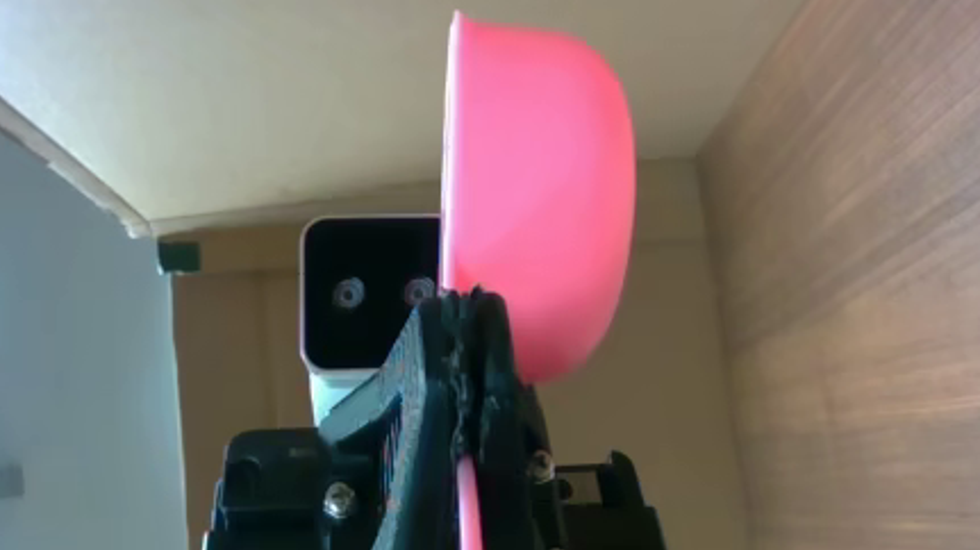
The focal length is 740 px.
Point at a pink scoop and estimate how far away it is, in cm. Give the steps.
Pixel: (540, 126)
Edges: (530, 382), (544, 33)
Span in pixels = sqrt((544 - 530)^2 + (382 - 33)^2) = 349 px
True span ≈ 6.2 cm
Distance from the camera = focal length * true span / span in pixels = 740 * 6.2 / 349 = 13.1 cm
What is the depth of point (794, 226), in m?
0.72
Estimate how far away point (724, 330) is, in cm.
94.5
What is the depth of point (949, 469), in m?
0.52
